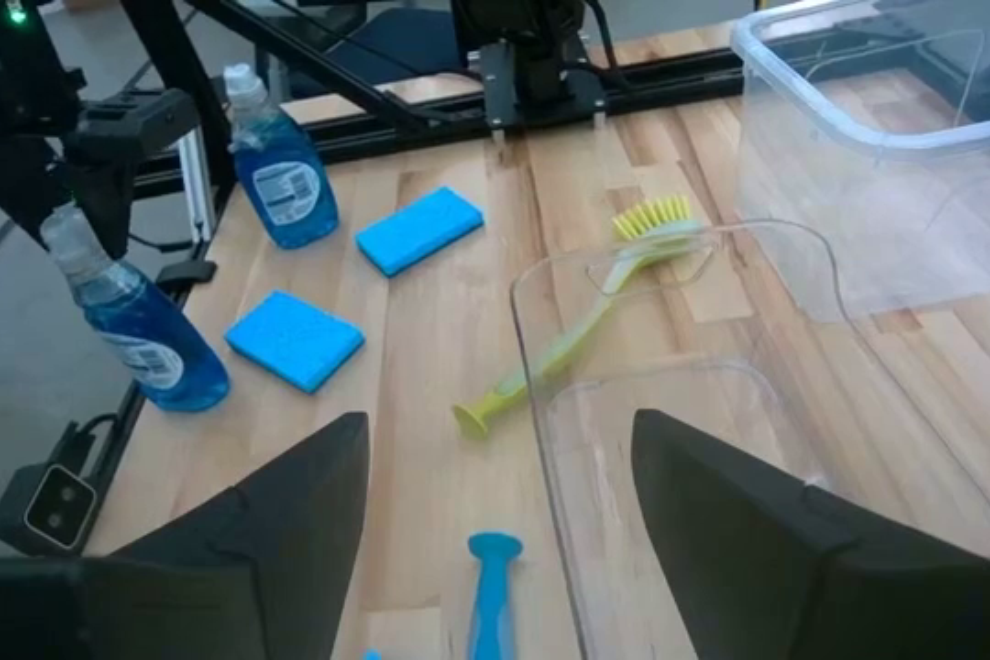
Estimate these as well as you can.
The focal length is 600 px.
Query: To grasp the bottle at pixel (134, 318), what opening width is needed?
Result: 0.05 metres
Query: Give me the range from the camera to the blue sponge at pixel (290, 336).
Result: 0.47 metres
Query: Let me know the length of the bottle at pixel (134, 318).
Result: 0.17 metres
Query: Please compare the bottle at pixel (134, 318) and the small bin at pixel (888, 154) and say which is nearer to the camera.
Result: the small bin
